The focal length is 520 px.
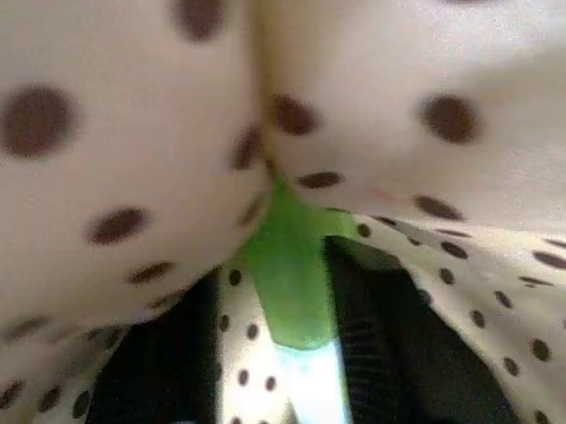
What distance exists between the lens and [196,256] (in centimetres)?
6.3

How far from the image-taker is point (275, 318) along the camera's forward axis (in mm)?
116

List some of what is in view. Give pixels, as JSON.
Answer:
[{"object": "green marker", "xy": [290, 278]}]

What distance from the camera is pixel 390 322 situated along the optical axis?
0.07 metres

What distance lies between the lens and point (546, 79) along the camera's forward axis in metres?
0.04

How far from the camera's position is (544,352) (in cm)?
9.7

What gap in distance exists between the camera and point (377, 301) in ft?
0.24

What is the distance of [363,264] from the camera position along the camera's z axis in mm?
80

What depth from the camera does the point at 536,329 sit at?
0.325 feet
